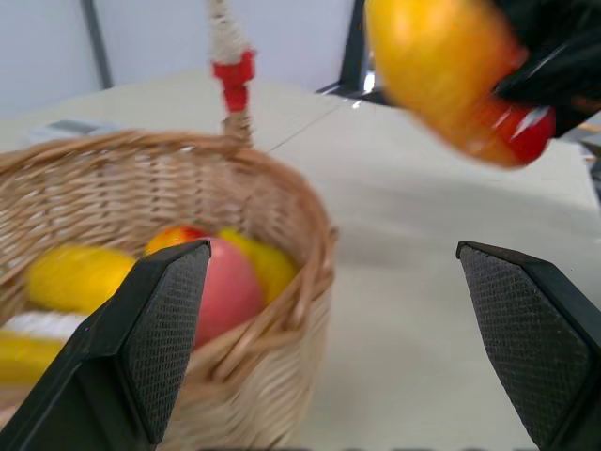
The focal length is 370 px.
From the viewpoint of this photo, the peach near (225, 292) is 6.8 inches away.
Given pixel (259, 154) and the mango near (442, 79), the farther one from the lens is pixel (259, 154).
The 3D distance between the peach near (225, 292) and the mango near (442, 79) comes to 5.1 inches.
Judging by eye, pixel (20, 256) is 8.7 inches from the camera.
